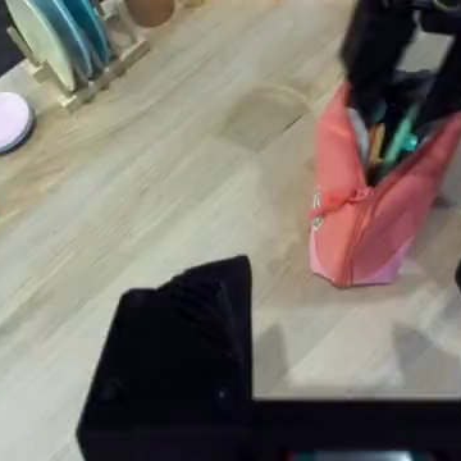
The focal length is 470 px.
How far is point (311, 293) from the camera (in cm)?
43.5
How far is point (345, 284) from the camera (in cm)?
40.2
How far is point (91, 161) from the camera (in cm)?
51.7
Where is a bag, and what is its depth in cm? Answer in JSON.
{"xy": [368, 218], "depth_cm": 35.9}
